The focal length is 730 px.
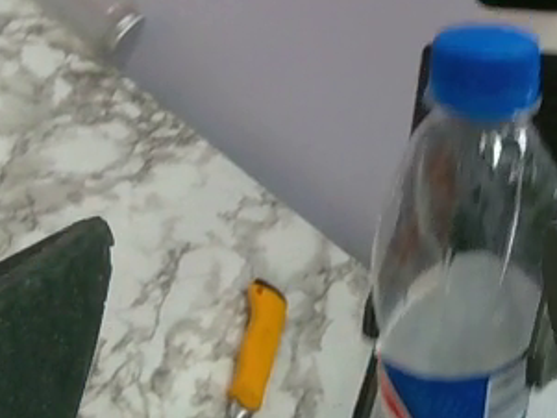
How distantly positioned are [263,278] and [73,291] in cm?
56.6

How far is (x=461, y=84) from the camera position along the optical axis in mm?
189

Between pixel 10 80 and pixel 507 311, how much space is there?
58.7 cm

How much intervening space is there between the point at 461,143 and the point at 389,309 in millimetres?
58

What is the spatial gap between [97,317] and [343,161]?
662mm

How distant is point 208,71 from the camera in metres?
0.801

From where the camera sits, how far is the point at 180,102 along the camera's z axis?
0.827 m

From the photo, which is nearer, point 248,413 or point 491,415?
point 491,415

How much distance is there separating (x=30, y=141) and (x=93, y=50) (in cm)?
17.6

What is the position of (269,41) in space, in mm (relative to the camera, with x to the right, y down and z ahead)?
(-9, -178, 763)

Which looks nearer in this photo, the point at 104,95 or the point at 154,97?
the point at 104,95

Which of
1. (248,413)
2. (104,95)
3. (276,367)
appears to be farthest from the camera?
(104,95)

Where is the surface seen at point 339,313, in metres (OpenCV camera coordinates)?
(0.062, 0.103, 0.729)

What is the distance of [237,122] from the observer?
2.680 ft

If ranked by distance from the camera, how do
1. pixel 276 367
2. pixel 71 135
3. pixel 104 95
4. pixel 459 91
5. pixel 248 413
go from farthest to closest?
pixel 104 95 → pixel 71 135 → pixel 276 367 → pixel 248 413 → pixel 459 91

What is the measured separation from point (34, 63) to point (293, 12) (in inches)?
10.19

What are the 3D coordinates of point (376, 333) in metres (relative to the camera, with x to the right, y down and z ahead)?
(0.032, 0.040, 0.236)

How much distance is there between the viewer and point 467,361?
21.1 centimetres

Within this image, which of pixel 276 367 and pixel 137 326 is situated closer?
pixel 137 326

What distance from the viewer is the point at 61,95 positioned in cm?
71.0

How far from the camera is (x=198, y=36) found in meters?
0.786

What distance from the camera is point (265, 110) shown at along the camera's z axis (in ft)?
2.624

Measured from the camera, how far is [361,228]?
82.9cm
